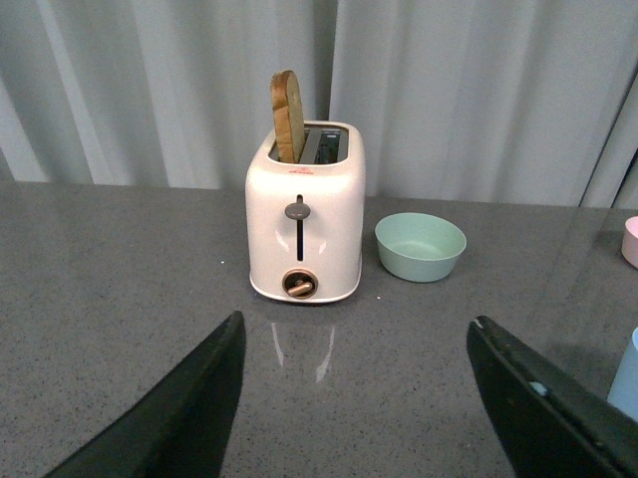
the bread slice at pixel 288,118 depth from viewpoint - 421 mm.
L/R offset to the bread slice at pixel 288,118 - 40 mm to the left.
